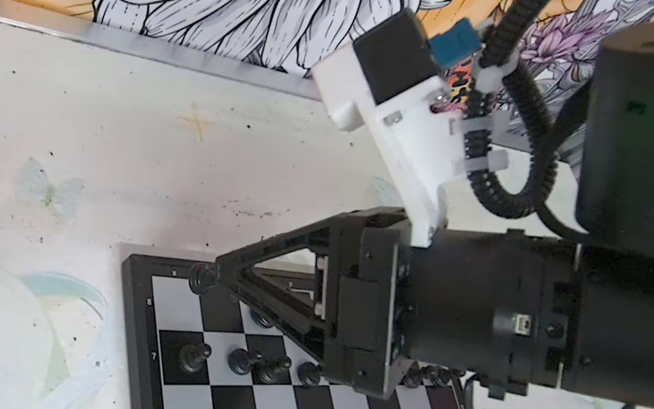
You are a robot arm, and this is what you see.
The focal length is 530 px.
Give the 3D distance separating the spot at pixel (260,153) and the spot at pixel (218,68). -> 9.1cm
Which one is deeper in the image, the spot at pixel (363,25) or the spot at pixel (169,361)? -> the spot at pixel (363,25)
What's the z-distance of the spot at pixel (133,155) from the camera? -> 37.1cm
